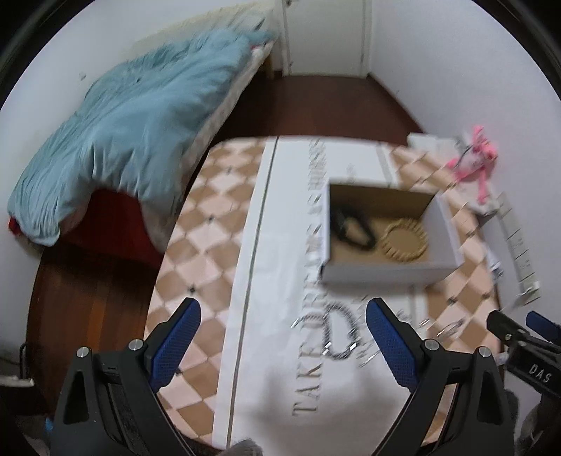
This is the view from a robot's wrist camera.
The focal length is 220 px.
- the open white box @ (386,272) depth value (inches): 9
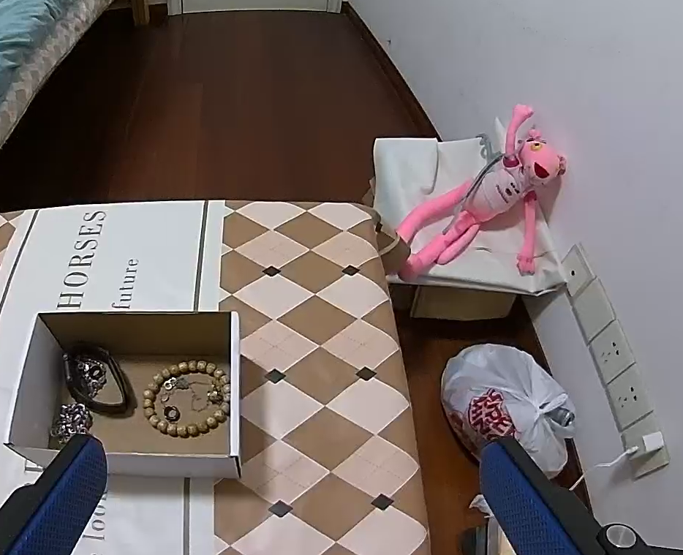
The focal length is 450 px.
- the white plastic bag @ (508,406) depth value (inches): 27
